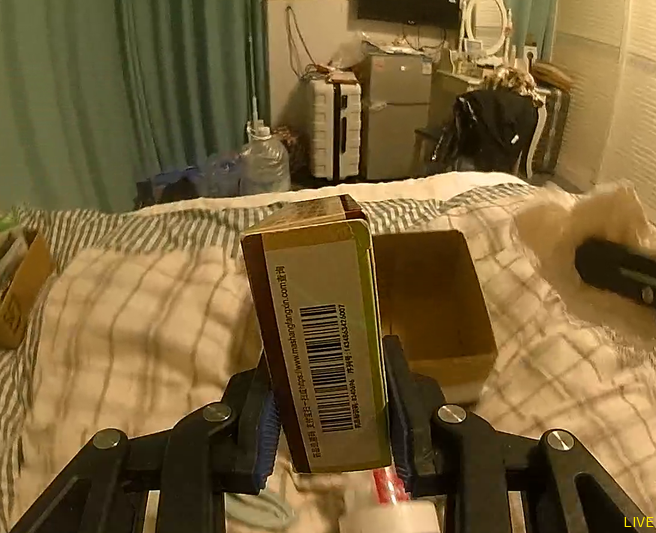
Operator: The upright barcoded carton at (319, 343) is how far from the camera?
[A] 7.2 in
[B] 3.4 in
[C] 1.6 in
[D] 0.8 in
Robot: B
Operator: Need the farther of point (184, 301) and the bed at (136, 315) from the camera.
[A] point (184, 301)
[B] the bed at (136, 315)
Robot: A
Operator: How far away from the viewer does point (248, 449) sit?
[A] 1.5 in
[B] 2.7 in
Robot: B
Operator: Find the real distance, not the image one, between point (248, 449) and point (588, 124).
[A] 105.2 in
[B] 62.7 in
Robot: A
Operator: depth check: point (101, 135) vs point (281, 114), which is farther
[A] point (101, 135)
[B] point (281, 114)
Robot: B
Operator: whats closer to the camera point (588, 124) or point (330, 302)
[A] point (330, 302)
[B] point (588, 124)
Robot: A
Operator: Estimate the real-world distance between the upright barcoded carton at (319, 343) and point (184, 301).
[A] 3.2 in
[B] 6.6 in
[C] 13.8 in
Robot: C
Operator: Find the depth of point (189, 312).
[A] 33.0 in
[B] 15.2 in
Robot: B
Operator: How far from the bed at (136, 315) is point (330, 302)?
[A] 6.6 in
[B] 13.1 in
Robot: B
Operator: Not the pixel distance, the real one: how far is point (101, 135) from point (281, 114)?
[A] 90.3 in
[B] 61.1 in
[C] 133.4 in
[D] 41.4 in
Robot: D
